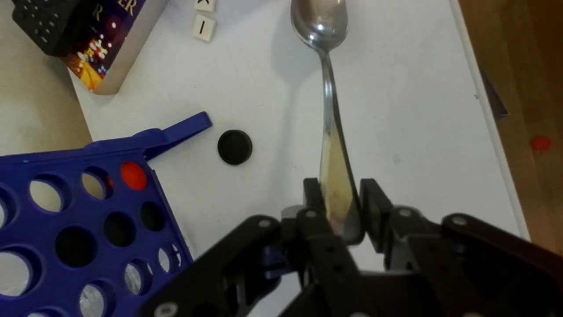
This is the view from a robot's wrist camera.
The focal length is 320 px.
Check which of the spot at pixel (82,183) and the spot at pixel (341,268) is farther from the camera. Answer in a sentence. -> Between the spot at pixel (82,183) and the spot at pixel (341,268), the greater distance from the camera belongs to the spot at pixel (82,183).
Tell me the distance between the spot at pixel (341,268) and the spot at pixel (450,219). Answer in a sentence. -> A string stretched from the spot at pixel (341,268) to the spot at pixel (450,219) would measure 5.8 centimetres.
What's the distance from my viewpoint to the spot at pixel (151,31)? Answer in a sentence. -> The spot at pixel (151,31) has a depth from the camera of 30.7 centimetres.
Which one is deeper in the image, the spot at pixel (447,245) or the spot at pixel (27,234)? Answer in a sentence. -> Between the spot at pixel (27,234) and the spot at pixel (447,245), the object deeper in the scene is the spot at pixel (27,234).
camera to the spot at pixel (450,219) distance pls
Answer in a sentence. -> The estimated depth of the spot at pixel (450,219) from the camera is 12.2 centimetres.
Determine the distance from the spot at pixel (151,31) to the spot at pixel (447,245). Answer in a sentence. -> A straight line from the spot at pixel (151,31) to the spot at pixel (447,245) would be 31.0 centimetres long.
